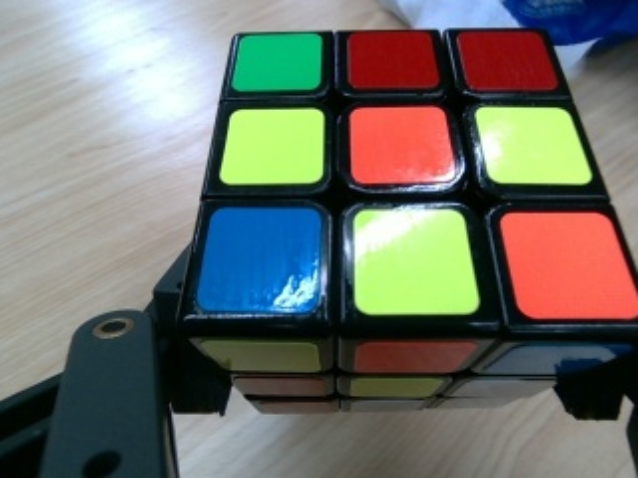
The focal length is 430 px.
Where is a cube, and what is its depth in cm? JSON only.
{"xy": [409, 188], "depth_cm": 6.9}
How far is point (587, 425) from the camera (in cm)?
13.2
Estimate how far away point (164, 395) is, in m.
0.059
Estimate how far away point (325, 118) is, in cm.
7.7
